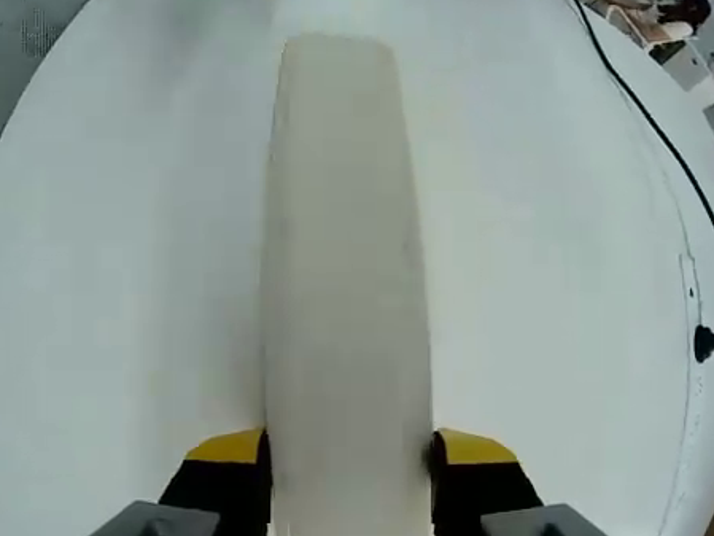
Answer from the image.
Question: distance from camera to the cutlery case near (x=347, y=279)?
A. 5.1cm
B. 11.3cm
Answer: B. 11.3cm

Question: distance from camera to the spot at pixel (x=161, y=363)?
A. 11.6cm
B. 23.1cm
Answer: A. 11.6cm

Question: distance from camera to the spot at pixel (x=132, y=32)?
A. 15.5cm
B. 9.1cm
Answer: A. 15.5cm

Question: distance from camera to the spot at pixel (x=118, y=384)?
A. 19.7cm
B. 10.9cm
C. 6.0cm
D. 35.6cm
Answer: B. 10.9cm

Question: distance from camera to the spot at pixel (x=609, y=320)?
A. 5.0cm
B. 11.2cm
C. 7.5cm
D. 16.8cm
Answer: D. 16.8cm

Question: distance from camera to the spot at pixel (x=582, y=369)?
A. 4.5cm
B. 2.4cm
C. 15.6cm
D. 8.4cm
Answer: C. 15.6cm

